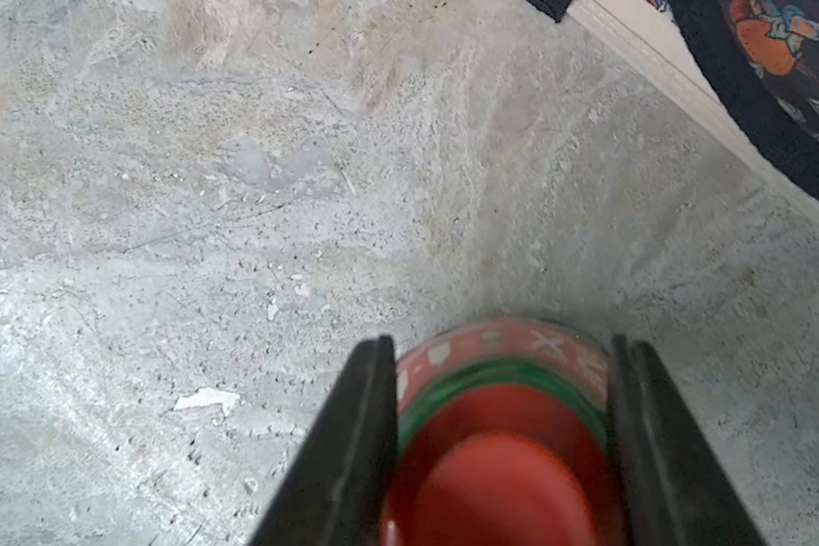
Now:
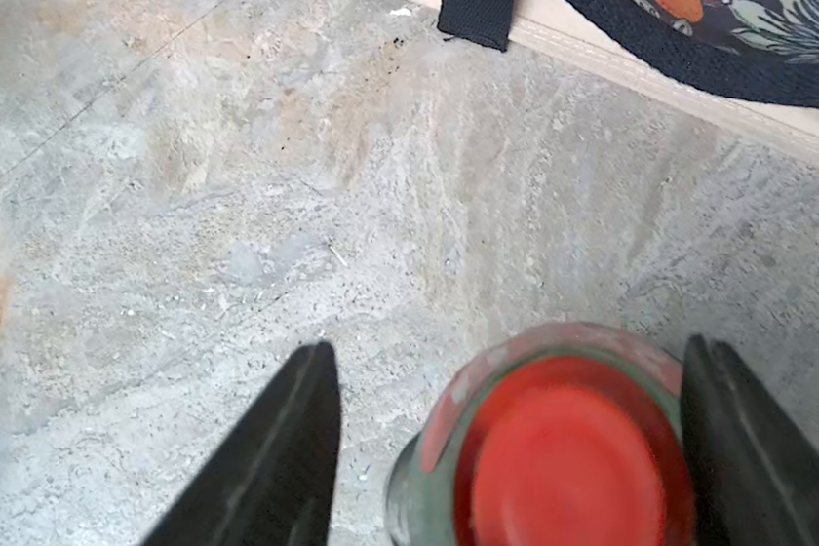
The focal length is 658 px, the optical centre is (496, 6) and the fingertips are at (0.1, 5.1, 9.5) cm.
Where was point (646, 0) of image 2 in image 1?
[736, 44]
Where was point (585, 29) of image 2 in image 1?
[661, 39]
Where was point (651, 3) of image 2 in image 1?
[740, 48]
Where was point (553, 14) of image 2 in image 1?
[621, 4]
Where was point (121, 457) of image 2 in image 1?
[96, 318]
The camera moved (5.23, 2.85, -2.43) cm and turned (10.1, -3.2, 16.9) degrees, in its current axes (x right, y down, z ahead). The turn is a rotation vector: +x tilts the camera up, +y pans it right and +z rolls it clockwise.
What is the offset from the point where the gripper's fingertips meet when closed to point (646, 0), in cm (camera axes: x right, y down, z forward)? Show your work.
Match in image 1: (736, 44)
Lens distortion: small
Corrected for the turn = (736, 44) rotated by (-10.1, 3.2, -16.9) degrees = (801, 82)
Shift in x = 801 − 646 = 155 px
Pixels from centre = 801 − 496 = 305 px
Depth = (focal length × move right − pixels from centre × move ahead) ÷ shift = (658 × 5.23 − 305 × (-2.43)) ÷ 155 = (3441.34 − (-741.15)) ÷ 155 = 4182.49 ÷ 155 = 27.0 cm
Right of the camera = (x − centre x) × depth ÷ focal length = (646 − 496) × 27.0 ÷ 658 = 6.2 cm
Down from the camera = (y − centre y) × depth ÷ focal length = (0 − 6) × 27.0 ÷ 658 = -0.2 cm
Offset = (right, down, depth) − fingertips = (6.2, -0.2, 27.0) − (0.1, 5.1, 9.5) = (6.1, -5.3, 17.5) cm
Between the fingers? no
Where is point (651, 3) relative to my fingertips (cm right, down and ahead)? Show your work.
Match in image 1: (740, 48)
Lens distortion: small
Corrected for the turn = (740, 48) rotated by (-10.1, 3.2, -16.9) degrees = (806, 85)
Shift in x = 806 − 651 = 155 px
Pixels from centre = 806 − 496 = 310 px
Depth = (focal length × move right − pixels from centre × move ahead) ÷ shift = (658 × 5.23 − 310 × (-2.43)) ÷ 155 = (3441.34 − (-753.3)) ÷ 155 = 4194.64 ÷ 155 = 27.1 cm
Right of the camera = (x − centre x) × depth ÷ focal length = (651 − 496) × 27.1 ÷ 658 = 6.4 cm
Down from the camera = (y − centre y) × depth ÷ focal length = (3 − 6) × 27.1 ÷ 658 = -0.1 cm
Offset = (right, down, depth) − fingertips = (6.4, -0.1, 27.1) − (0.1, 5.1, 9.5) = (6.3, -5.2, 17.6) cm
Between the fingers? no
